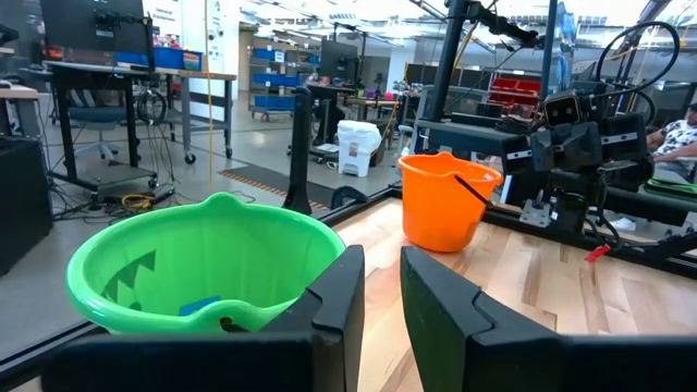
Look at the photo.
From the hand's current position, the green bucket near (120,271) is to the left.
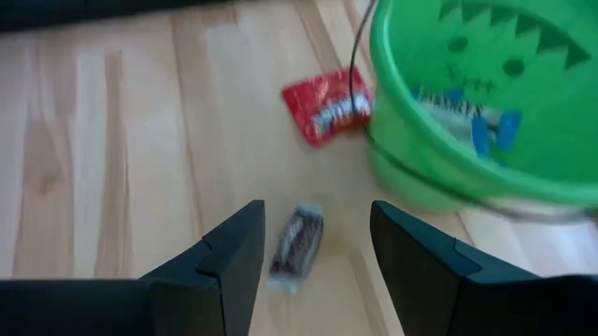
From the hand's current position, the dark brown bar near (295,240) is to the left.
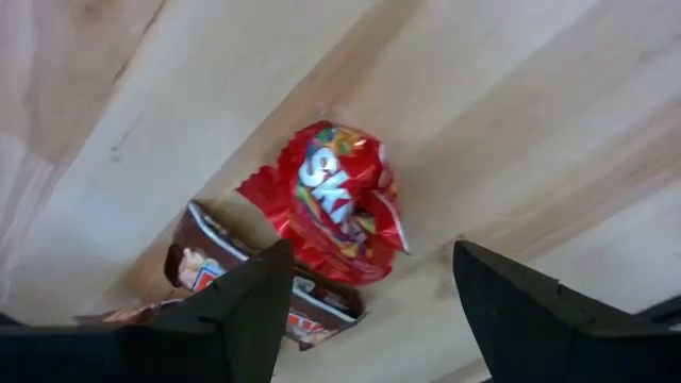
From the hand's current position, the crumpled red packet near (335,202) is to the left.
